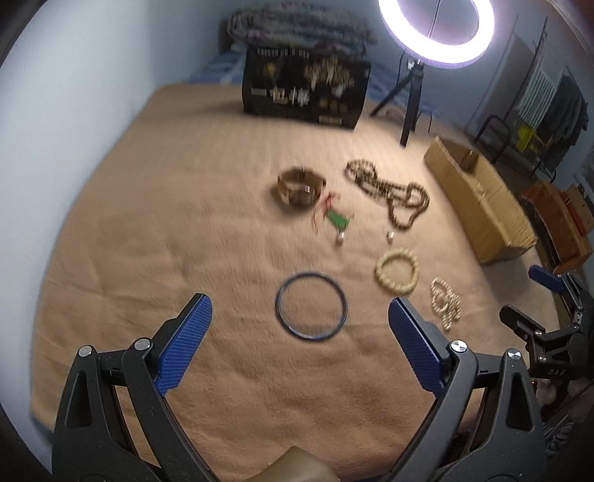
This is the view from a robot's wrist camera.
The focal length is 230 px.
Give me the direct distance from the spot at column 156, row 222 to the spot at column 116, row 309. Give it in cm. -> 11.4 centimetres.
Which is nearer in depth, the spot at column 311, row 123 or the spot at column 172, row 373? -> The spot at column 172, row 373.
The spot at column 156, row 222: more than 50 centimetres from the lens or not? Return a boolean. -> False
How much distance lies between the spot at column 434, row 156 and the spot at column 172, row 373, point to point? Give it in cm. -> 47.9 centimetres.
